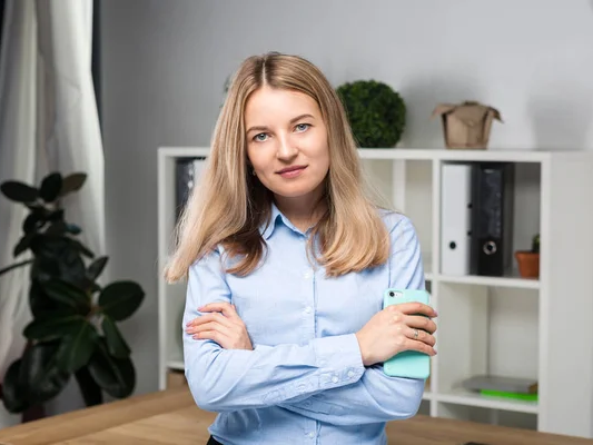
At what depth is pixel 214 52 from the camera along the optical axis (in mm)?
4137

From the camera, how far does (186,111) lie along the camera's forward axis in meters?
4.23

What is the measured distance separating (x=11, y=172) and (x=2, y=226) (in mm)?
227

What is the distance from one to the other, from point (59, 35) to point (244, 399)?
8.88 feet

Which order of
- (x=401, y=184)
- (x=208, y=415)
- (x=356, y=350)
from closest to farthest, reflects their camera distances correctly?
(x=356, y=350), (x=208, y=415), (x=401, y=184)

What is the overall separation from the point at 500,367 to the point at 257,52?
152cm

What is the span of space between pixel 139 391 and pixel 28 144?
1.16 meters

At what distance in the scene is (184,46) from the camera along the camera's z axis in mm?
4214

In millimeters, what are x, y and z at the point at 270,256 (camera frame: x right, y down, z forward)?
(-44, 59, 1776)

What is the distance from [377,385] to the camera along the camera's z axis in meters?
1.69

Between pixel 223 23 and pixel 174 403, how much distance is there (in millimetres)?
1610

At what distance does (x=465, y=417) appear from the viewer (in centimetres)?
351

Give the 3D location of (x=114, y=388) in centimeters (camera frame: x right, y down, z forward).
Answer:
(-68, 62, 384)

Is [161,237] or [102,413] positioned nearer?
[102,413]

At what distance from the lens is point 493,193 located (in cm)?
326

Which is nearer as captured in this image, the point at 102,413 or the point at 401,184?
the point at 102,413

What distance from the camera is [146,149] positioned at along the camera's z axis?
4353 millimetres

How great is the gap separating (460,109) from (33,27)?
1851 mm

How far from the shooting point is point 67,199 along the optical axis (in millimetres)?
4139

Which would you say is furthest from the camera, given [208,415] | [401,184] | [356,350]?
[401,184]

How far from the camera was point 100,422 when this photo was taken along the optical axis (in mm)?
2930

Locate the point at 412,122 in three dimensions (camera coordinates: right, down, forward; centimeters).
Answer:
(42, -36, 371)
